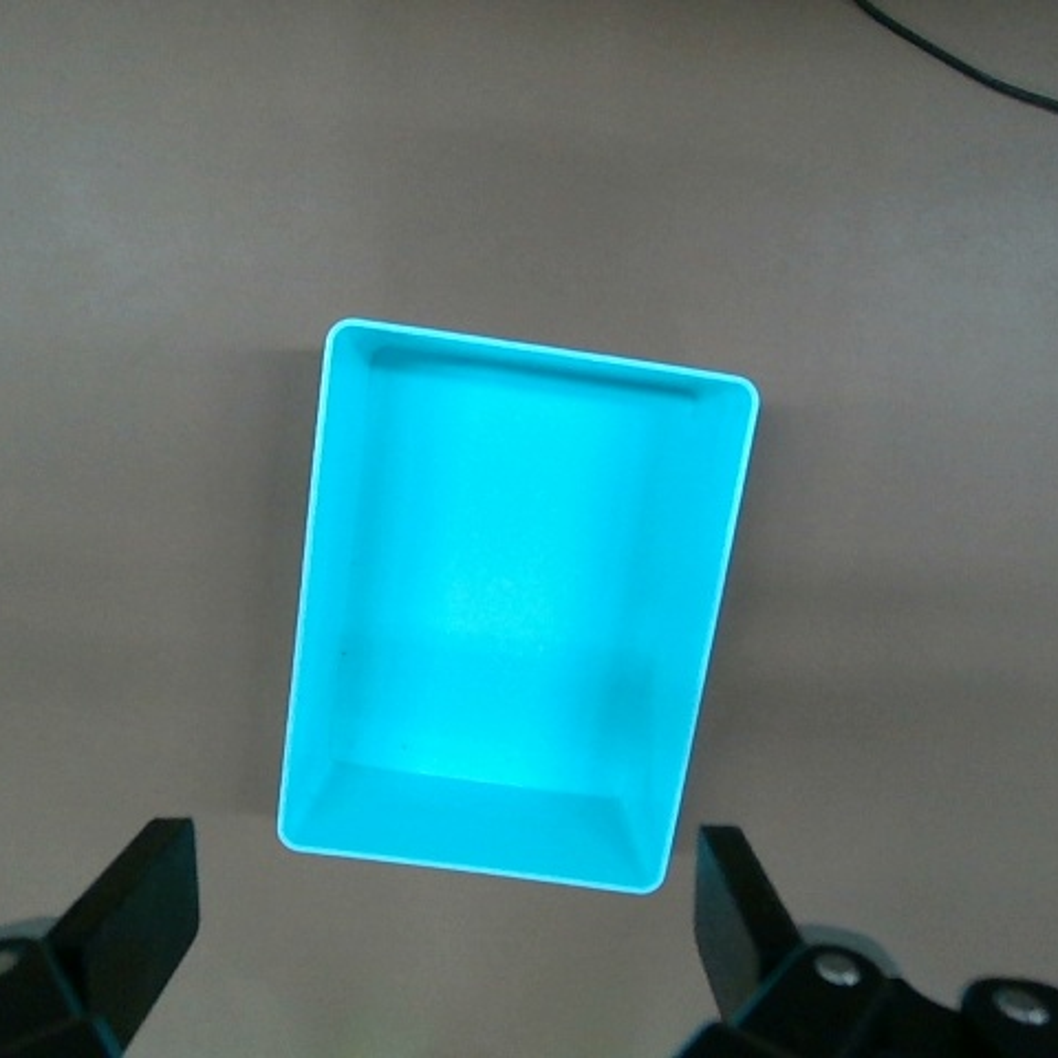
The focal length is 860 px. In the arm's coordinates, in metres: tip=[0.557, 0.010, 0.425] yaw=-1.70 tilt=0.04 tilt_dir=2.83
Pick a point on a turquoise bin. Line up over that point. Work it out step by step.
Turquoise bin: at (527, 505)
Spot straight below the gripper: (493, 522)
Offset right in the image: about 0.024 m
Offset up in the image: about 0.011 m
Image right, in the arm's axes = (cos(yaw), sin(yaw)) = (cos(-1.70), sin(-1.70)) = (-0.129, -0.992)
Image up, in the arm's axes = (-sin(yaw), cos(yaw)) = (0.992, -0.129)
Move = offset right * image right + offset up * image up = 0.024 * (-0.129, -0.992) + 0.011 * (0.992, -0.129) = (0.008, -0.025) m
Goal = tip + move = (0.557, 0.010) + (0.008, -0.025) = (0.565, -0.015) m
Distance to move = sqrt(0.008^2 + (-0.025)^2) = 0.026 m
Lined up before the move (within 0.02 m)? 0.026 >= 0.02, so no
